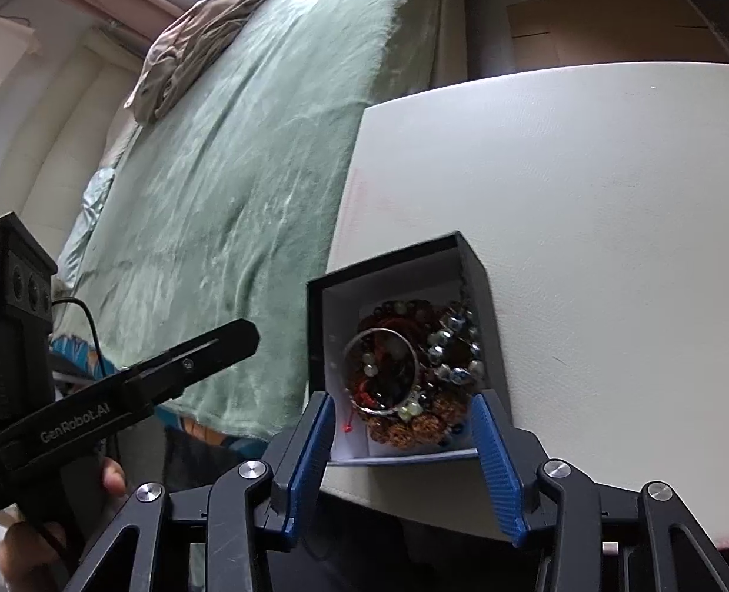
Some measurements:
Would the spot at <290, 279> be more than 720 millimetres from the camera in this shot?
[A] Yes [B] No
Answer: [B] No
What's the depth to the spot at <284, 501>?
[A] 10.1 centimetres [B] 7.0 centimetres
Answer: [B] 7.0 centimetres
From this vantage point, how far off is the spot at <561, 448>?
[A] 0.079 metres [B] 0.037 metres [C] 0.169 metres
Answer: [C] 0.169 metres
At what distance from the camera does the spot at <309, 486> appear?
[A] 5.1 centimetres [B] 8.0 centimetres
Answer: [B] 8.0 centimetres
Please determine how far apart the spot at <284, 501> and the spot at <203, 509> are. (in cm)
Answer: 2.0 centimetres.
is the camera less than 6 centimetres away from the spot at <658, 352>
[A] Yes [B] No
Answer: [B] No
